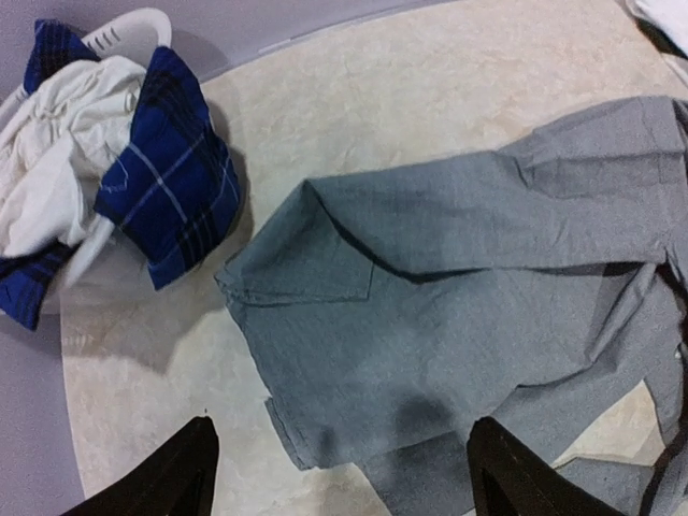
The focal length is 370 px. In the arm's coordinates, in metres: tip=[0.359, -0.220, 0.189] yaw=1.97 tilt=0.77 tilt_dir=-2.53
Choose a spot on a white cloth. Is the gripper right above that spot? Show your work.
White cloth: at (68, 133)
Where the gripper would land: (387, 396)
Gap right in the picture ≈ -0.219 m
Gap up in the picture ≈ 0.172 m
Picture right, in the arm's axes = (cos(yaw), sin(yaw)) = (cos(1.97), sin(1.97)) = (-0.389, 0.921)
Picture up, in the arm's axes = (-sin(yaw), cos(yaw)) = (-0.921, -0.389)
Move = gap right × picture right + gap up × picture up = -0.219 × (-0.389, 0.921) + 0.172 × (-0.921, -0.389) = (-0.073, -0.269) m
Goal = tip + move = (0.359, -0.220) + (-0.073, -0.269) = (0.286, -0.489) m
Distance to move = √((-0.073)² + (-0.269)²) = 0.279 m
Lined up (within 0.02 m)? 0.279 ≥ 0.02, so no
